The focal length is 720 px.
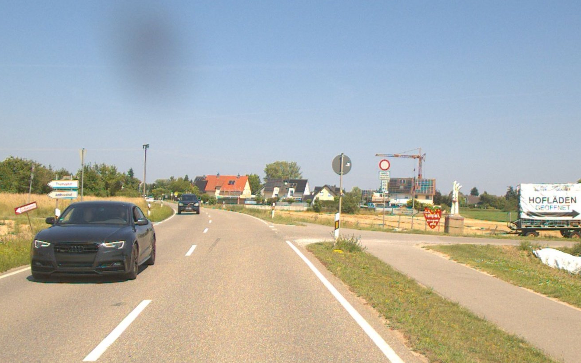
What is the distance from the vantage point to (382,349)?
7251 mm

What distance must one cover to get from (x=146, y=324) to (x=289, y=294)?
327 cm

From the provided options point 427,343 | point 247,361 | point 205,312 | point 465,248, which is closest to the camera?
point 247,361

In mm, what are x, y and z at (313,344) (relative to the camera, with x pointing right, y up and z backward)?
(244, -1636, -7523)

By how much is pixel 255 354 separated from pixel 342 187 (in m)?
15.1

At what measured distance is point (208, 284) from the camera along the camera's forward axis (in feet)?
40.8

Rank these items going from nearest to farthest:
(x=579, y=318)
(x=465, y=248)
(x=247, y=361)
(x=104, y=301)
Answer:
1. (x=247, y=361)
2. (x=104, y=301)
3. (x=579, y=318)
4. (x=465, y=248)

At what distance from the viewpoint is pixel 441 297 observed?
12.1m

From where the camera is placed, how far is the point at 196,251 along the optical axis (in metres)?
19.8

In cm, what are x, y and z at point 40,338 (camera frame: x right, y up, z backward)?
(-268, -161, -763)

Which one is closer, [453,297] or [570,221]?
[453,297]

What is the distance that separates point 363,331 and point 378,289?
3967 mm

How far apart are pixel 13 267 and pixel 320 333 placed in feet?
29.4

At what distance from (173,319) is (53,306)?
6.64ft

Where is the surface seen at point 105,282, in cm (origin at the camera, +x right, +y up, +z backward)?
(-324, -169, -1251)

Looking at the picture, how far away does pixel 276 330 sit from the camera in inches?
324

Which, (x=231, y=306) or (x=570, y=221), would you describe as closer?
(x=231, y=306)

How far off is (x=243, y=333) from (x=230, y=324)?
0.69 m

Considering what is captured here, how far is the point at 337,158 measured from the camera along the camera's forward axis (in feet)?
72.3

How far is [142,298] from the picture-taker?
10.7 m

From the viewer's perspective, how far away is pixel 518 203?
40371 mm

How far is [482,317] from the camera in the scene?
33.4 feet

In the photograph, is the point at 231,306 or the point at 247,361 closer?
the point at 247,361
